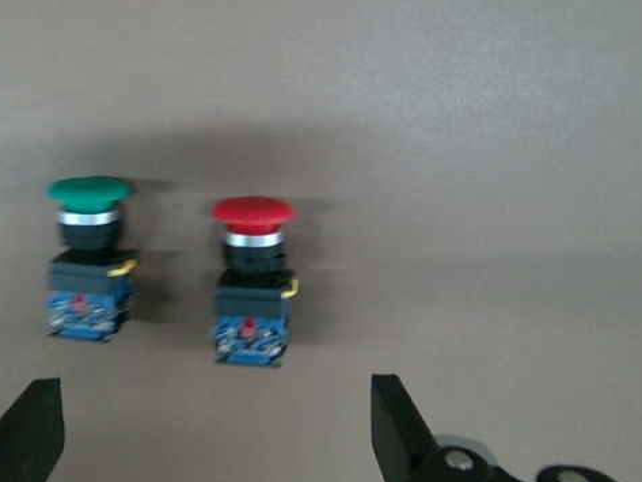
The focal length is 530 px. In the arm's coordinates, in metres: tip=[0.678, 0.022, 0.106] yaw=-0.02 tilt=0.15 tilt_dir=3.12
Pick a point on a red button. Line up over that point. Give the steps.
Red button: pixel (251, 281)
Going straight down, the gripper lands at: (255, 298)
Offset right in the picture ≈ -0.002 m
Offset up in the picture ≈ 0.007 m
Picture right, in the arm's axes = (cos(yaw), sin(yaw)) = (cos(-0.02), sin(-0.02)) = (1.000, -0.020)
Picture up, in the arm's axes = (-sin(yaw), cos(yaw)) = (0.020, 1.000)
Move = offset right * picture right + offset up * picture up = -0.002 * (1.000, -0.020) + 0.007 * (0.020, 1.000) = (-0.002, 0.007) m
New position = tip + move = (0.678, 0.022) + (-0.002, 0.007) = (0.676, 0.029) m
Length of the move = sqrt((-0.002)^2 + 0.007^2) = 0.007 m
Lined up already (within 0.02 m)? 0.007 < 0.02, so yes
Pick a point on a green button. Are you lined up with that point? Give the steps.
Green button: pixel (90, 258)
Going straight down, the gripper lands at: (255, 298)
Offset right in the picture ≈ -0.085 m
Offset up in the picture ≈ 0.016 m
Picture right, in the arm's axes = (cos(yaw), sin(yaw)) = (cos(-0.02), sin(-0.02)) = (1.000, -0.020)
Picture up, in the arm's axes = (-sin(yaw), cos(yaw)) = (0.020, 1.000)
Move = offset right * picture right + offset up * picture up = -0.085 * (1.000, -0.020) + 0.016 * (0.020, 1.000) = (-0.085, 0.018) m
New position = tip + move = (0.678, 0.022) + (-0.085, 0.018) = (0.593, 0.040) m
Length of the move = sqrt((-0.085)^2 + 0.018^2) = 0.087 m
Lined up (within 0.02 m)? 0.087 >= 0.02, so no
